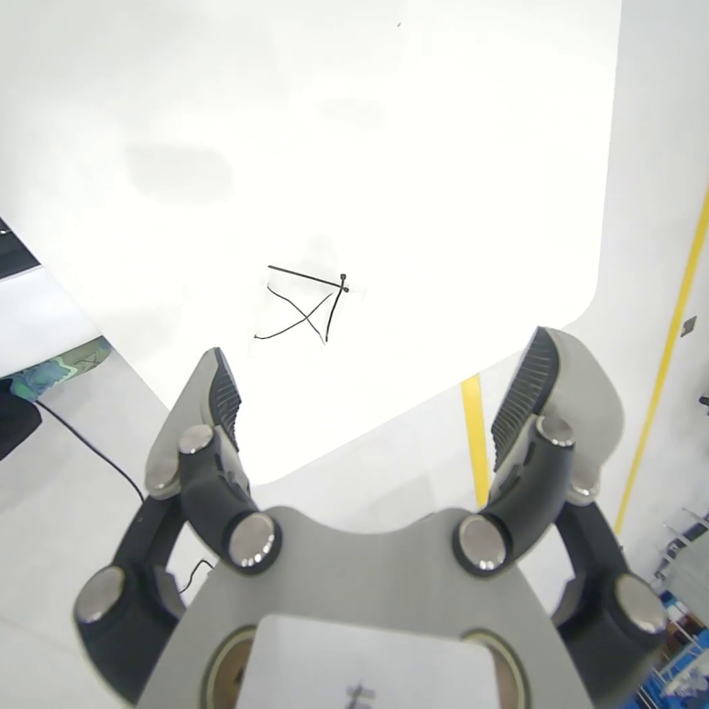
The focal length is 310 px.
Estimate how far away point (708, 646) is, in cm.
338.8
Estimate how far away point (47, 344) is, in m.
0.523
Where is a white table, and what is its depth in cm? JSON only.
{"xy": [386, 124], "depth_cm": 28.0}
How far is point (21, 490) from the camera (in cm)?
89.2
